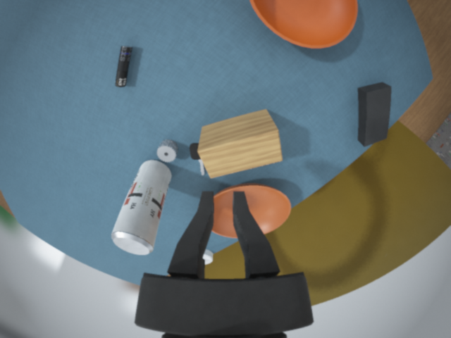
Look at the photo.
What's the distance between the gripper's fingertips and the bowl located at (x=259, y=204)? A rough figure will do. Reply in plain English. Distance from the claw tips to the bowl located at (x=259, y=204) is estimated at 21 cm.
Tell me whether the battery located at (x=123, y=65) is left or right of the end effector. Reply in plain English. Relative to my fingers, the battery located at (x=123, y=65) is on my left.
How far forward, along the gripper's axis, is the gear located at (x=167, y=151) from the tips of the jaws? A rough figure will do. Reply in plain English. The forward offset of the gear located at (x=167, y=151) from the gripper's fingertips along the gripper's axis is 11 cm.
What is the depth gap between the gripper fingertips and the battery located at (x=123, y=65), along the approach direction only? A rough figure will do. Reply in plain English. Along the gripper's pointing direction, the battery located at (x=123, y=65) lies ahead of the fingertips by 11 cm.
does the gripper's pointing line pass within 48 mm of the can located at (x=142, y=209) no
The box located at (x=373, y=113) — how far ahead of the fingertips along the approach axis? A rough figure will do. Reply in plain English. Ignoring sideways offset, the box located at (x=373, y=113) is ahead of the fingertips along the gripper's axis by 11 cm.
